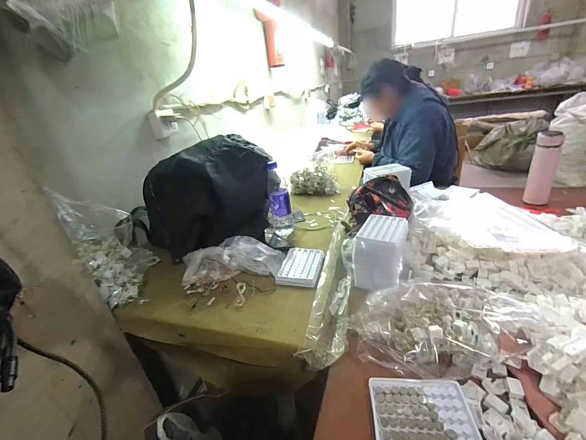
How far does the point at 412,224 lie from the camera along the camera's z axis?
780mm

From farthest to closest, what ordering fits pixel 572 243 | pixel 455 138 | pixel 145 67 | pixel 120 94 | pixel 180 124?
pixel 455 138, pixel 180 124, pixel 145 67, pixel 120 94, pixel 572 243

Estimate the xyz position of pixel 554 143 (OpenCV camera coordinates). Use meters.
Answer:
(0.793, -0.231, 0.842)

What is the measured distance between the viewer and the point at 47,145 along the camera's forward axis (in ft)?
2.382

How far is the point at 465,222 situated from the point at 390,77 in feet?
3.019

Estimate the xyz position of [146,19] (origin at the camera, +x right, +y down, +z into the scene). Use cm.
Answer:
(-54.4, -74.0, 101.1)

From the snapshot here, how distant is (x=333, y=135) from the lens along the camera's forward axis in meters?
2.235

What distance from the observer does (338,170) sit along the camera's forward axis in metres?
1.469

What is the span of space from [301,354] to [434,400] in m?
0.205

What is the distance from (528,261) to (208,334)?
714mm

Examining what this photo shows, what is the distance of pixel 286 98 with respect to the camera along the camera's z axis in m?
2.272

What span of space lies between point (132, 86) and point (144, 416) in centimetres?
98.7

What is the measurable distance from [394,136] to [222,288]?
108.7 centimetres

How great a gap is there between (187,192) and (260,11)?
4.908 ft

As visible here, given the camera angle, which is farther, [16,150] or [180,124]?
[180,124]

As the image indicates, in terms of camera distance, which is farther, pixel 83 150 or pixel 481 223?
pixel 83 150

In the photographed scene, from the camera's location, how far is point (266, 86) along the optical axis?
1.922 meters

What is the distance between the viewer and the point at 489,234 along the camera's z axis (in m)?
0.668

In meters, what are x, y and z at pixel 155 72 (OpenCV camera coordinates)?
(-0.527, -0.565, 1.054)

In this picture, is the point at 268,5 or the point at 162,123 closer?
the point at 162,123

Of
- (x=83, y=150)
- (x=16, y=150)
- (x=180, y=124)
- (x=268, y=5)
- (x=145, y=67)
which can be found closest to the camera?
(x=16, y=150)

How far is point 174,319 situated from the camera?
607mm

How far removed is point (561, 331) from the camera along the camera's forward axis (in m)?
0.421
